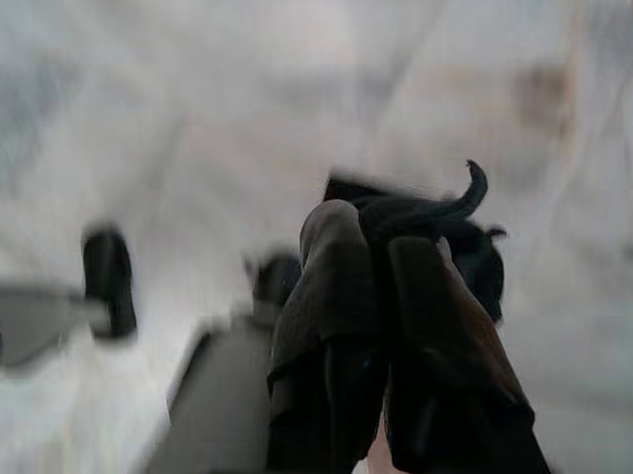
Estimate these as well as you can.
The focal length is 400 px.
distance camera to point (298, 140) (inches):
24.9
point (140, 376) z-depth (inches):
25.8
range to point (241, 73) (inches):
24.4
real distance point (116, 90) to point (298, 140) (inches):
11.5
distance point (83, 210) to point (424, 233) (inches):
26.6
viewer distance to point (200, 156) (inches):
24.8
real distance point (140, 376) to point (200, 156) (inches):
14.6
